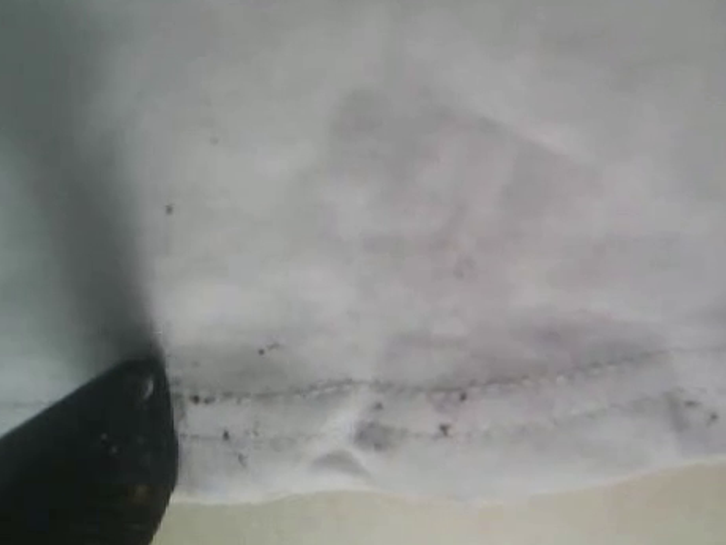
How much should the hand move in the plane normal to the approach direction to point right at the stitched hem located at (449, 405) (cm)?
Answer:
Left 0.6 cm / up 0.2 cm.
